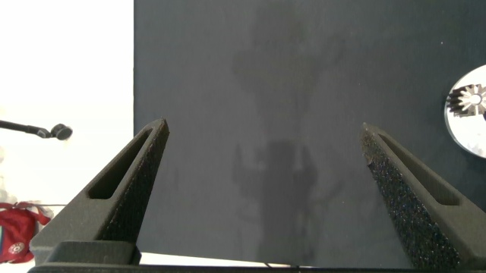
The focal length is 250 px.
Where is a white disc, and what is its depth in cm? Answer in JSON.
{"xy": [480, 130], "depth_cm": 35.8}
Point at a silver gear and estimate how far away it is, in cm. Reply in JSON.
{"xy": [470, 100], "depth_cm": 34.8}
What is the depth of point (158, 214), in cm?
44.4
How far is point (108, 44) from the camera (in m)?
0.456
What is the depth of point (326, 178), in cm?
40.0
